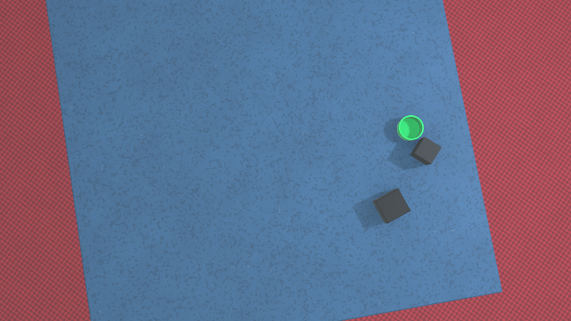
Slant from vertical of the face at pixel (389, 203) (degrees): 90 deg
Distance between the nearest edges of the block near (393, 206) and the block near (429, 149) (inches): 2.4 inches
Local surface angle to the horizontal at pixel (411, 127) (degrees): 0 deg
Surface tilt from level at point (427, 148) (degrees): 0 deg
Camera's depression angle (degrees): 85 deg
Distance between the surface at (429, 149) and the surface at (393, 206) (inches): 4.2 inches
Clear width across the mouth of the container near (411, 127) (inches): 1.4 inches
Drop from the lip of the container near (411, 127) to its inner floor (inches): 0.6 inches
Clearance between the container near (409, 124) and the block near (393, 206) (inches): 3.2 inches
